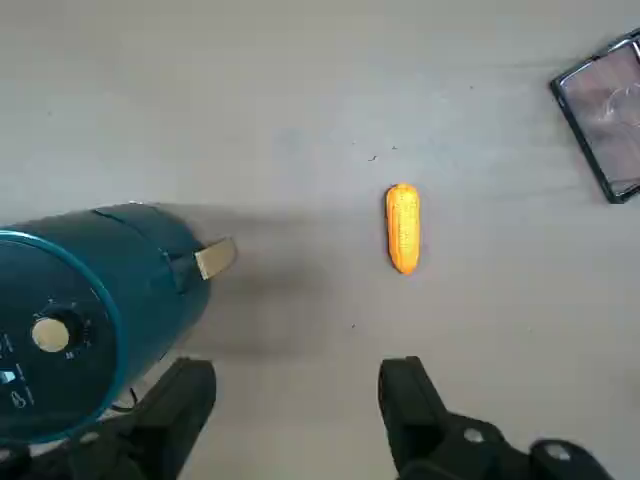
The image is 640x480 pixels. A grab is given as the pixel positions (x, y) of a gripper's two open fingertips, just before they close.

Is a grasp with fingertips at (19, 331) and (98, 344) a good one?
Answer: Yes

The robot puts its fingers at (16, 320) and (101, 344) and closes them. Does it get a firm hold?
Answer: Yes

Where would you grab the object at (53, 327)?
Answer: [[30, 329], [87, 328]]

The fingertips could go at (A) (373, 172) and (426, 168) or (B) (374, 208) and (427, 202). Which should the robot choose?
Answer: B

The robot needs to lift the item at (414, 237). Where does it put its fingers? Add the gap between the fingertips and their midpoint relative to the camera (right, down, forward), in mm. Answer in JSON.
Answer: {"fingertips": [[380, 229], [423, 227]], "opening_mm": 64, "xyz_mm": [119, -23, 585]}

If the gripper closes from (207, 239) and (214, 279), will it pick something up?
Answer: Yes

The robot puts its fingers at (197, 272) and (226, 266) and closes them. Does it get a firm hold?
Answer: No

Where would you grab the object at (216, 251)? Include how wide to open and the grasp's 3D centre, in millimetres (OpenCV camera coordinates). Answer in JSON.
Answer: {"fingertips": [[201, 241], [218, 279]], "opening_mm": 54, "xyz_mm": [-145, 21, 498]}

